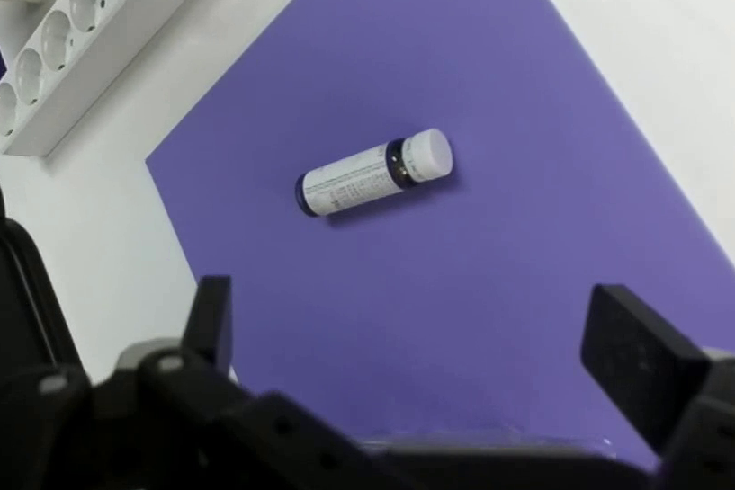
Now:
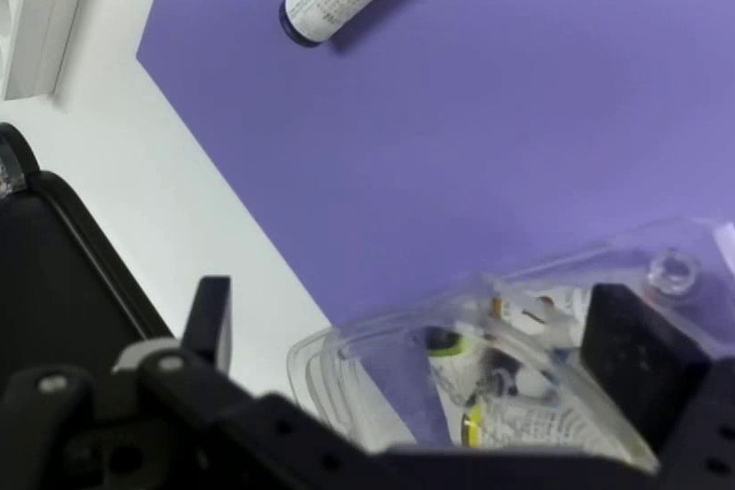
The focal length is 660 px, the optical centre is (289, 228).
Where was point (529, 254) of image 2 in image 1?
[445, 427]
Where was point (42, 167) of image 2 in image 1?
[8, 215]
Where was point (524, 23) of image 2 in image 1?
[481, 257]
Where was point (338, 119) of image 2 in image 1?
[316, 274]
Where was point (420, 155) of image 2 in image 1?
[377, 325]
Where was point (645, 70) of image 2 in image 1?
[558, 321]
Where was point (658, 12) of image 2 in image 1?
[575, 285]
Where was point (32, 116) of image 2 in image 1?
[14, 168]
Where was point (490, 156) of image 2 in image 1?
[433, 344]
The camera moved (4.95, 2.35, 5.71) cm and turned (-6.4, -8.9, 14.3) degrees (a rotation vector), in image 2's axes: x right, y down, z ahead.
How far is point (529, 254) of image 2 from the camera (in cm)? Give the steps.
Same point in image 1: (445, 427)
Lens distortion: small
Without the rotation = (445, 427) rotated by (6.4, 8.9, -14.3) degrees = (590, 300)
Shift in x = 590 - 529 = 61 px
Pixels from centre = 590 - 289 = 301 px
Depth = (focal length · move right - pixels from centre · move ahead) / shift = (660 · 4.95 - 301 · 5.71) / 61 = (3267 - 1718.71) / 61 = 1548.29 / 61 = 25.4 cm
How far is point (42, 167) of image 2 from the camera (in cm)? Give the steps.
Same point in image 1: (8, 215)
Lens distortion: small
Without the rotation = (8, 215) rotated by (6.4, 8.9, -14.3) degrees = (117, 198)
Shift in x = 117 - 42 = 75 px
Pixels from centre = 117 - 289 = -172 px
Depth = (focal length · move right - pixels from centre · move ahead) / shift = (660 · 4.95 - (-172) · 5.71) / 75 = (3267 - (-982.12)) / 75 = 4249.12 / 75 = 56.7 cm
